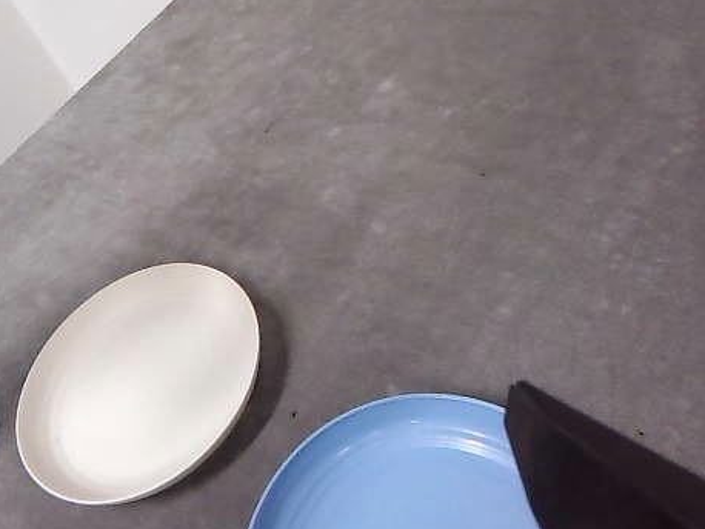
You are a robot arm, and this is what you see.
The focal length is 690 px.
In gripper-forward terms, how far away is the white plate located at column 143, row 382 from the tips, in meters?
0.35 m.
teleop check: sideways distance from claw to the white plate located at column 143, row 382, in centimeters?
Left: 8 cm.
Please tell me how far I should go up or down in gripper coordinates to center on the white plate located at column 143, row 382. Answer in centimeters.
Down: 22 cm.
